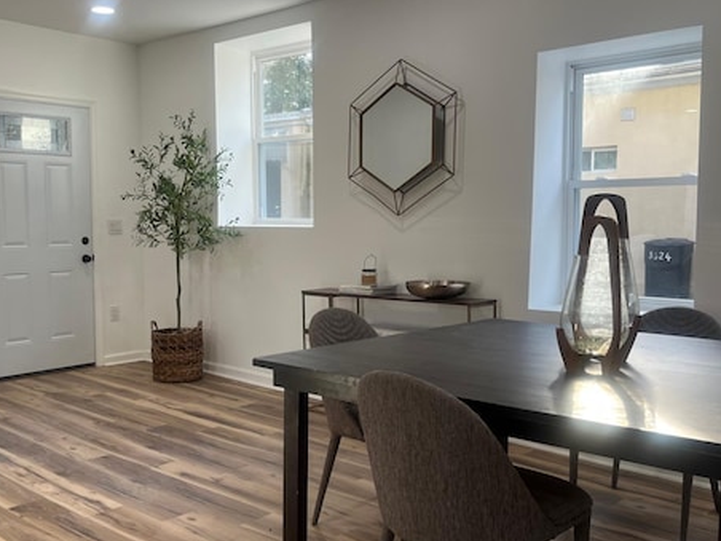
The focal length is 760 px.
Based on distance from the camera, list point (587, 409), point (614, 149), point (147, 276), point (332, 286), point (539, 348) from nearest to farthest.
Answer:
1. point (587, 409)
2. point (539, 348)
3. point (614, 149)
4. point (332, 286)
5. point (147, 276)

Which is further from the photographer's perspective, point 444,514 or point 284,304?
point 284,304

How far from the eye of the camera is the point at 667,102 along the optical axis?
3.73m

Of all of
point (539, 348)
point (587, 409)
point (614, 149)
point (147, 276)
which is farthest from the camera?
point (147, 276)

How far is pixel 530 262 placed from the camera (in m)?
3.90

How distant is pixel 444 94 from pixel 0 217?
3.25m

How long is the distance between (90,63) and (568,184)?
148 inches

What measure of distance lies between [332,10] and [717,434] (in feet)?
12.6

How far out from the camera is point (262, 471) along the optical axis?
3.52 metres

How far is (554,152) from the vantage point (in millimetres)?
3998

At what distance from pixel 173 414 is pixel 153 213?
166 cm

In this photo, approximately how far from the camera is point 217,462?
3.66 meters

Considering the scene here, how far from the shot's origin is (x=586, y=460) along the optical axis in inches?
149

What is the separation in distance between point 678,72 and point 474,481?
2737 millimetres

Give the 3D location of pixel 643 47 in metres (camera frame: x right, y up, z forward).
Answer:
(1.34, 1.06, 3.70)

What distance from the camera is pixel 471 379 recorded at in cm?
202

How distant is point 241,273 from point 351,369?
11.2 ft

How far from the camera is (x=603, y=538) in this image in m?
2.87

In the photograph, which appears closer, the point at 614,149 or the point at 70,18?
the point at 614,149

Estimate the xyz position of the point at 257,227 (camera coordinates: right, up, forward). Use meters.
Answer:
(-0.72, 0.30, 5.29)

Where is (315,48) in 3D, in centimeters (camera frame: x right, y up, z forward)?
(-29, 141, 483)

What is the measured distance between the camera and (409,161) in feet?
14.2

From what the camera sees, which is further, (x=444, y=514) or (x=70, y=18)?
(x=70, y=18)
